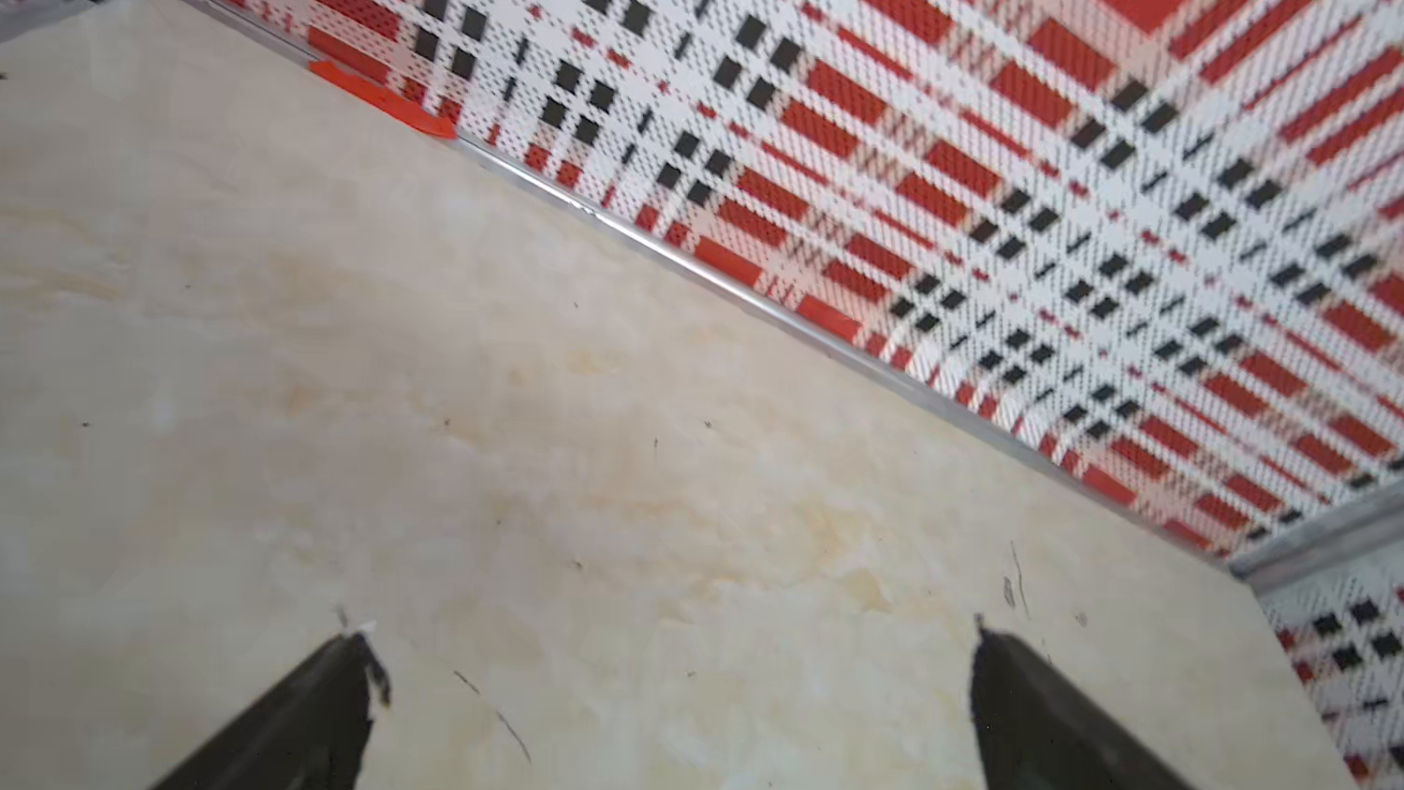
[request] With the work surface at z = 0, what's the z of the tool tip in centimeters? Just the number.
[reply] 21.3
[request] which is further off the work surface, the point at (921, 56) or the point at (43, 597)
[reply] point at (921, 56)
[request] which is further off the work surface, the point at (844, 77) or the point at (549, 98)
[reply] point at (844, 77)
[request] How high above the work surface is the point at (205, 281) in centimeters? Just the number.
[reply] 0.0
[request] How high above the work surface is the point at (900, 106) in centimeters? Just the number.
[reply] 17.8
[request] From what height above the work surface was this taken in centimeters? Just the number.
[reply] 30.5
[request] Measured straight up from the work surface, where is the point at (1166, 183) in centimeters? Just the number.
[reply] 23.7
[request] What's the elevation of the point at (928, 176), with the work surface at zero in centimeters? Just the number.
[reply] 14.5
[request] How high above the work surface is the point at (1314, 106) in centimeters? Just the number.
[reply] 32.3
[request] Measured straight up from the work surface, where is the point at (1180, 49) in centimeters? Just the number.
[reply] 30.4
